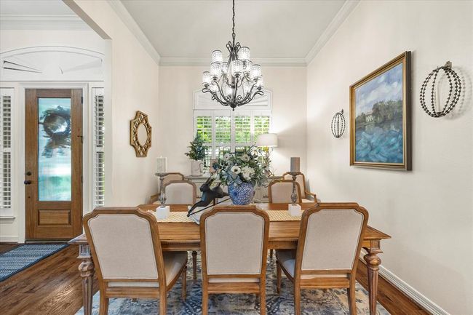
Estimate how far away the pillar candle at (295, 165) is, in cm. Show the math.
Opposite edges: (295, 156), (295, 172)
Physical size ≈ 13.7 cm
Size in pixels = 172 - 156 = 16 px
Focal length ≈ 220 px
Distance from the camera = focal length * physical size / size in pixels = 220 * 13.7 / 16 = 188.4 cm
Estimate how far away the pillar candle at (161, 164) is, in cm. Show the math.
Opposite edges: (161, 156), (161, 173)
Physical size ≈ 14.7 cm
Size in pixels = 173 - 156 = 17 px
Distance from the camera = focal length * physical size / size in pixels = 220 * 14.7 / 17 = 190.2 cm
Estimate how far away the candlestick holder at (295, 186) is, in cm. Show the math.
Opposite edges: (293, 171), (296, 204)
Physical size ≈ 29.9 cm
Size in pixels = sqrt((296 - 293)^2 + (204 - 171)^2) = 33 px
Distance from the camera = focal length * physical size / size in pixels = 220 * 29.9 / 33 = 199.3 cm
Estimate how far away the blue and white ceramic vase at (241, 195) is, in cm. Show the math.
Opposite edges: (227, 192), (254, 192)
Physical size ≈ 22.9 cm
Size in pixels = 254 - 227 = 27 px
Distance from the camera = focal length * physical size / size in pixels = 220 * 22.9 / 27 = 186.6 cm
